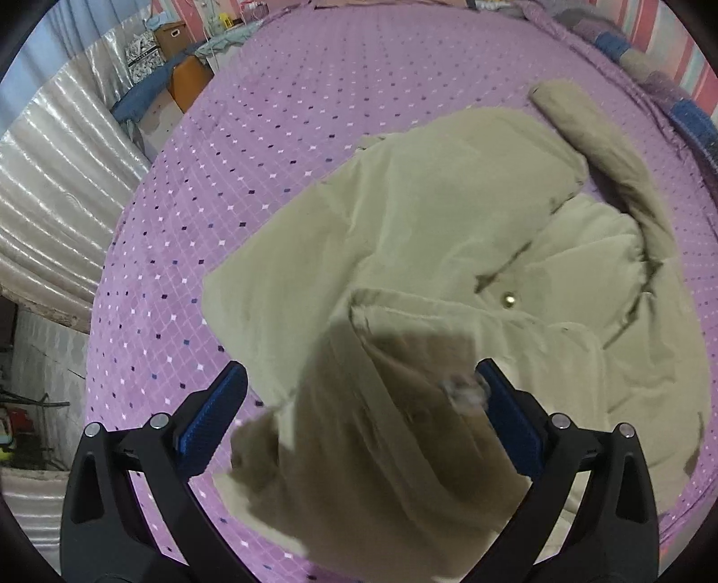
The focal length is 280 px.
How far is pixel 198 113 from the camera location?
51.5cm

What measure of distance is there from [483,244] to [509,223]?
3.4 centimetres

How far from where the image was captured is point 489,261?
193 millimetres

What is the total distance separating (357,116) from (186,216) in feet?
1.09

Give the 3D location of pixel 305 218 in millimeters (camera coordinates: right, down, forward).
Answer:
(-46, -64, 241)

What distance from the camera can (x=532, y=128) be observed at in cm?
22.3

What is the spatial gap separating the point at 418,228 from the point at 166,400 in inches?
13.83

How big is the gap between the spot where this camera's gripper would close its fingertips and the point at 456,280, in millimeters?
100

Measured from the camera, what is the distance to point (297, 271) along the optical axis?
0.721 feet

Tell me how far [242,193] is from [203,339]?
217mm

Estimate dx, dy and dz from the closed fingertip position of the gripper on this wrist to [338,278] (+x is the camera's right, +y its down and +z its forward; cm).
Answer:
(-1.4, -4.4, 8.5)

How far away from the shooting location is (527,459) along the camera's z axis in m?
0.06

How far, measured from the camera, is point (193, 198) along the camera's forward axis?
386 mm

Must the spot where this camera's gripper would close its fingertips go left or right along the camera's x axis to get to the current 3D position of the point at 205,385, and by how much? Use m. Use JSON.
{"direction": "left", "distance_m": 0.176}

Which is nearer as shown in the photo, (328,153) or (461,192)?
(461,192)

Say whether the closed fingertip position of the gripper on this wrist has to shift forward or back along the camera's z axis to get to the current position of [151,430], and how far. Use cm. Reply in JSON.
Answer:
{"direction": "back", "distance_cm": 7.1}

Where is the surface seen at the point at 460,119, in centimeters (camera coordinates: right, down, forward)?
(10.6, -17.5, 23.2)

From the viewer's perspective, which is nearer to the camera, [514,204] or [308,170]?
[514,204]

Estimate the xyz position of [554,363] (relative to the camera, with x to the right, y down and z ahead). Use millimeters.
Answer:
(138, 51, 152)

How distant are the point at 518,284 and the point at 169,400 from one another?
0.42 meters

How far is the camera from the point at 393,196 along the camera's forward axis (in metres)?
0.22

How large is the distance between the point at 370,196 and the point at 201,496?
0.38m

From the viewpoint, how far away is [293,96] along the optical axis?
0.47 metres

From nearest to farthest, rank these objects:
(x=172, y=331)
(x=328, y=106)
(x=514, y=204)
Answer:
(x=514, y=204), (x=172, y=331), (x=328, y=106)

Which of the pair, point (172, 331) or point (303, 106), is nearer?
point (172, 331)

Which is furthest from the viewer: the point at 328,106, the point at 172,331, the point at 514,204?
the point at 328,106

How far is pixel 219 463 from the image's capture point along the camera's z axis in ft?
0.78
